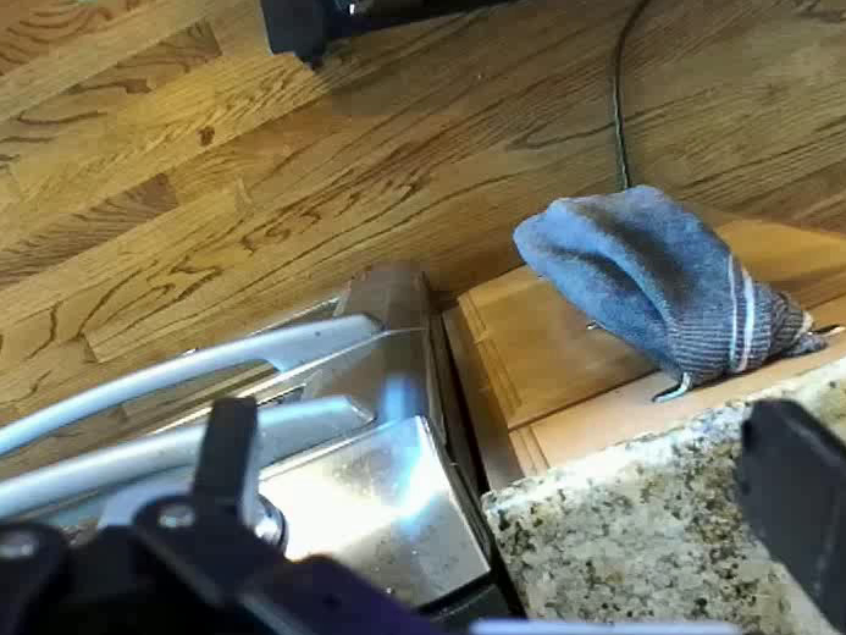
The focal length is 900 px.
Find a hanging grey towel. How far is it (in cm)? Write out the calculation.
Position in the image: (650, 275)
Opposite edges: (626, 341), (714, 234)
Apparent size = √((714 − 626)² + (341 − 234)²) = 139 px
Physical size ≈ 10.3 cm
Distance from the camera = focal length × physical size ÷ apparent size = 900 × 10.3 ÷ 139 = 66.7 cm
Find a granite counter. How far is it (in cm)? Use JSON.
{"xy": [650, 531], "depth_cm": 50.4}
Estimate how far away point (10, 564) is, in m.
0.104
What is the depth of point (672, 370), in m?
0.627
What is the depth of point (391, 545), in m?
0.504
